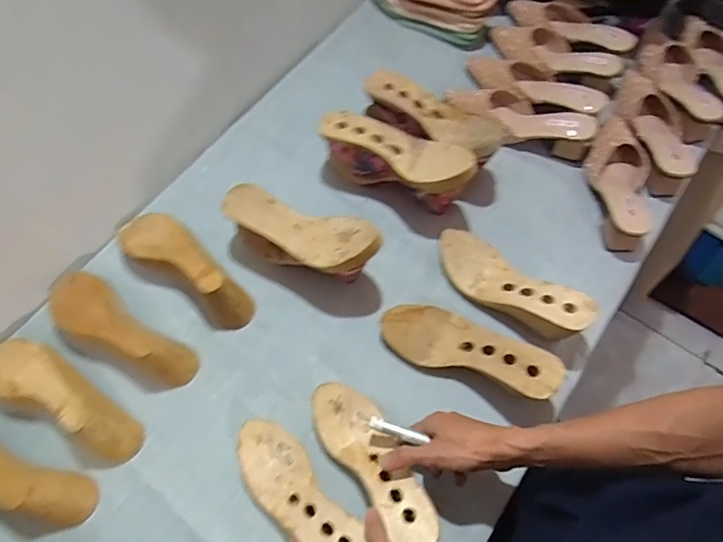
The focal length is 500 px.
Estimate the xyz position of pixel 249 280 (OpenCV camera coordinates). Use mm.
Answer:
(-172, 14, 777)

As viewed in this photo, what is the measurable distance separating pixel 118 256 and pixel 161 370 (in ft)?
0.70

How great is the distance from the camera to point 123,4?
2.291 ft

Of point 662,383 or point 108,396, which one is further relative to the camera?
point 662,383

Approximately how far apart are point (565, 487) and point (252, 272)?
511 mm

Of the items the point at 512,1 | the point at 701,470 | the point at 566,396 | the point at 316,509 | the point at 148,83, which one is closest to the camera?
the point at 701,470

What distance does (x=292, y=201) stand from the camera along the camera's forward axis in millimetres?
866

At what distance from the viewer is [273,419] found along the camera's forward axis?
2.268 ft

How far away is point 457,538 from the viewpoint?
614 mm

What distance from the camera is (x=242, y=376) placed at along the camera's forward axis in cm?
71.9

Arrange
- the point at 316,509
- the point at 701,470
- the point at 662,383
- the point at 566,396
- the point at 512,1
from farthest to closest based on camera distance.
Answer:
1. the point at 662,383
2. the point at 512,1
3. the point at 566,396
4. the point at 316,509
5. the point at 701,470

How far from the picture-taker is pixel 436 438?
0.56 metres

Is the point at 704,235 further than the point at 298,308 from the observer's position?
Yes

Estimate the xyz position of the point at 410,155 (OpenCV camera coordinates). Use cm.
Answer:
(7.4, -17.4, 75.5)

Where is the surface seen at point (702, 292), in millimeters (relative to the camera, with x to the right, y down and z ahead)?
(1058, 65, 1544)

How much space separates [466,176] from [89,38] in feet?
1.86

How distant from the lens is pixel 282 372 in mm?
724

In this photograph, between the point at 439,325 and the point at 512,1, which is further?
the point at 512,1

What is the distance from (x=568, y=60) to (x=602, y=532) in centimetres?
79.0

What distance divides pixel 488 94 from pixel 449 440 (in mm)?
612

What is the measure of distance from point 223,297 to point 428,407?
324mm

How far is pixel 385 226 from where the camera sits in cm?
81.2

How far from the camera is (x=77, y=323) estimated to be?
0.67 meters
